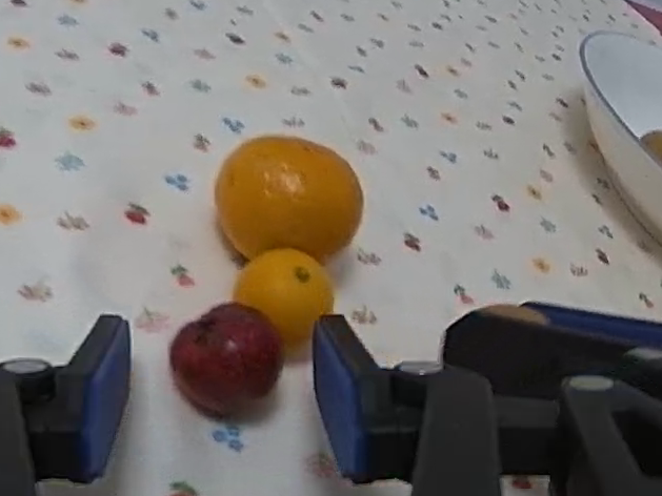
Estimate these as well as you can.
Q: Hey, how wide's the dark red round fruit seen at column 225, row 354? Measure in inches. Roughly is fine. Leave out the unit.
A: 1
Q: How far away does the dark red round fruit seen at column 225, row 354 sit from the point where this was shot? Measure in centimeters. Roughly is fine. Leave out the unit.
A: 16
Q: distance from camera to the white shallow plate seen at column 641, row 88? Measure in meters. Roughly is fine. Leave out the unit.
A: 0.37
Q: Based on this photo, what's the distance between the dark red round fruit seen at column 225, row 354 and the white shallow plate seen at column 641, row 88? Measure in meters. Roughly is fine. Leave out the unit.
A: 0.31
